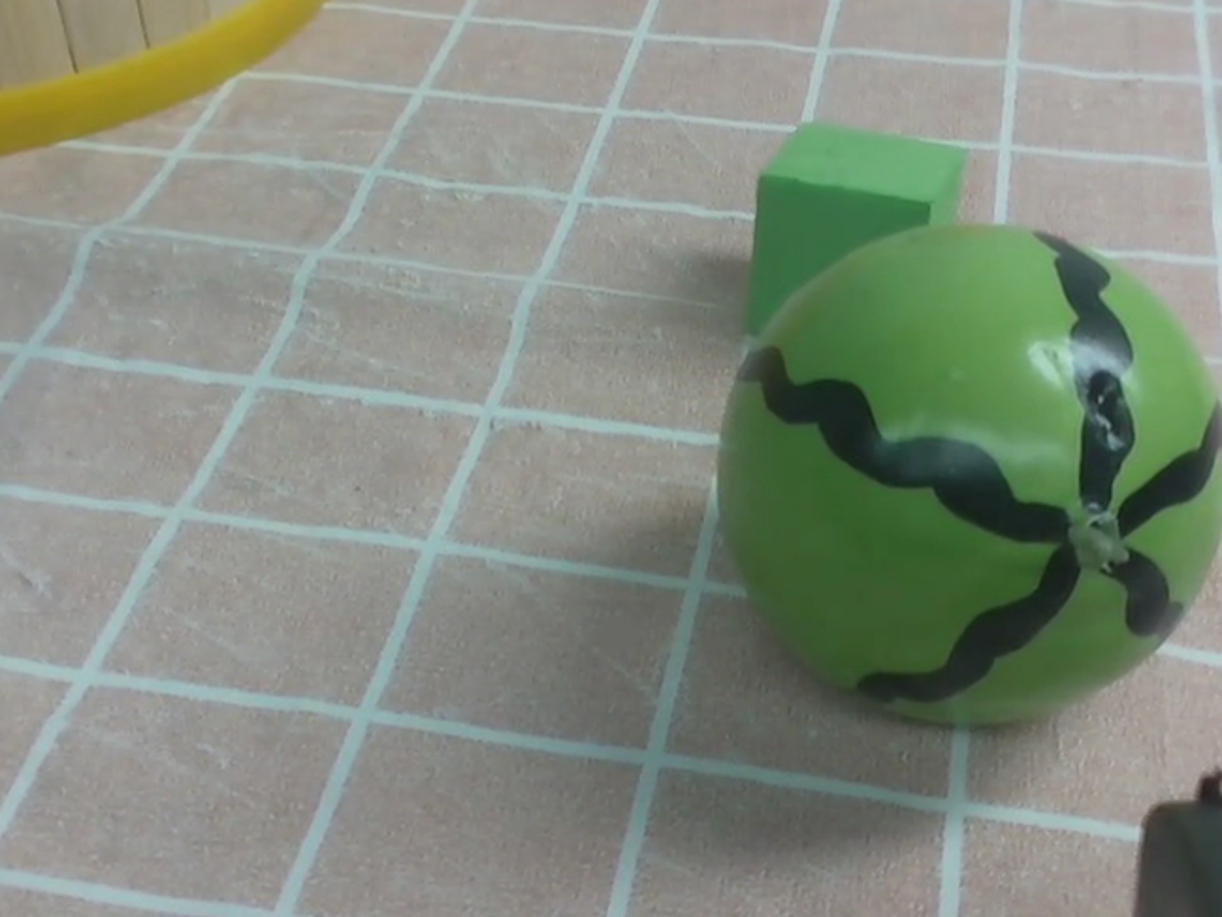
Prompt: Edge to edge, how wide is the toy watermelon?
Response: 7.2 centimetres

